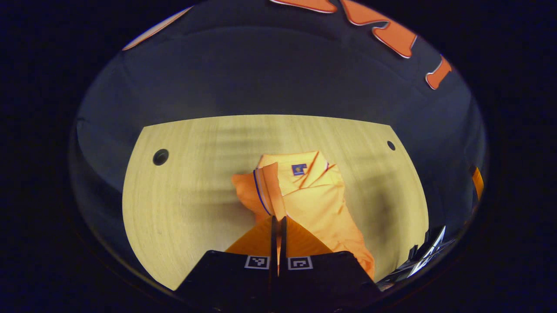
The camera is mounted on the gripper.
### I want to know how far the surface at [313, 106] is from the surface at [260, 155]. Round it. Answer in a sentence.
Measured in 3D, the distance from the surface at [313, 106] to the surface at [260, 155] is 0.26 metres.

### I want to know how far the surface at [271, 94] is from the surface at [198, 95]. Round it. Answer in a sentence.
Measured in 3D, the distance from the surface at [271, 94] to the surface at [198, 95] is 0.21 metres.

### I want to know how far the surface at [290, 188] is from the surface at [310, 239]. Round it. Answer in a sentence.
Measured in 3D, the distance from the surface at [290, 188] to the surface at [310, 239] is 0.21 metres.

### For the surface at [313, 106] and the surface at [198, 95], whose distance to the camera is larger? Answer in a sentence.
When the surface at [313, 106] and the surface at [198, 95] are compared by camera distance, the farther is the surface at [313, 106].

